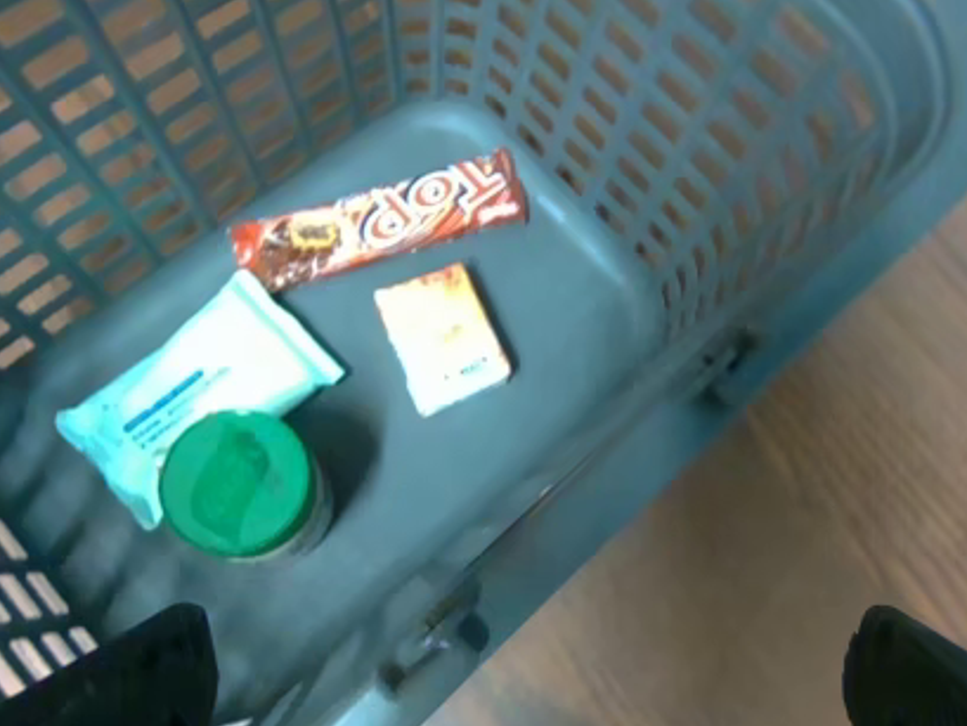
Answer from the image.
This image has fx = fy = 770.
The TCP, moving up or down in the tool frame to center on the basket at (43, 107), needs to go 3 centimeters up.
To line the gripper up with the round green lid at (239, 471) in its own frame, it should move 13 centimeters to the left and 12 centimeters down.
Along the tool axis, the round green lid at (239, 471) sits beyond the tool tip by 22 centimeters.
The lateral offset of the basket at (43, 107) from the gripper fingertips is 20 centimeters to the left.
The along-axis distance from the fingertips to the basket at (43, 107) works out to 26 centimeters.
